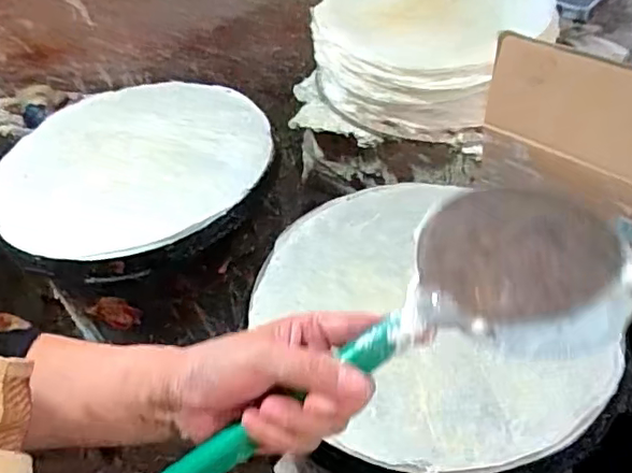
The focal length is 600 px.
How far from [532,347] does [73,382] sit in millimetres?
395

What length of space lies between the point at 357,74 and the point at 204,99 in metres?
0.236

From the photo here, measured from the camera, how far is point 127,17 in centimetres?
124.2

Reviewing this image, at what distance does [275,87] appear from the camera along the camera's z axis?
1402mm

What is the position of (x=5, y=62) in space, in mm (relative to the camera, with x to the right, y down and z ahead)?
(-637, -359, 1264)

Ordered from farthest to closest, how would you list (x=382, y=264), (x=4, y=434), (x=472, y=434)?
(x=382, y=264) → (x=472, y=434) → (x=4, y=434)

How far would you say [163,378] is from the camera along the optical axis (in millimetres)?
340

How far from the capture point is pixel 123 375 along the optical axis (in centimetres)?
35.5

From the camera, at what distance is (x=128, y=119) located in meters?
0.879

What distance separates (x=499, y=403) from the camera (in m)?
0.522

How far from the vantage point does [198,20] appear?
1.274 m

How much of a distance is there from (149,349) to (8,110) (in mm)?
948

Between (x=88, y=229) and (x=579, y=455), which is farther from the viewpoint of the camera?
(x=88, y=229)

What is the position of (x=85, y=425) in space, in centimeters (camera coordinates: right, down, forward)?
(-13.1, 10.7, 35.3)

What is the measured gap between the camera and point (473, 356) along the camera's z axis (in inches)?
21.70

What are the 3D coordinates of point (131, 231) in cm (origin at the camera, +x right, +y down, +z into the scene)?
(-21.6, -0.6, 71.7)

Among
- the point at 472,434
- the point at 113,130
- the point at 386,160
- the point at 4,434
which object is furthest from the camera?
the point at 386,160

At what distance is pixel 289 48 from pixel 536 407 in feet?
3.230

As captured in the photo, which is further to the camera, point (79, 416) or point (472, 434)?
point (472, 434)

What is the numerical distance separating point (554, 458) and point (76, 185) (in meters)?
0.642

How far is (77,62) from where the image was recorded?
1.296 metres

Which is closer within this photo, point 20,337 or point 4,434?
point 4,434

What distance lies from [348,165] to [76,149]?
420 millimetres
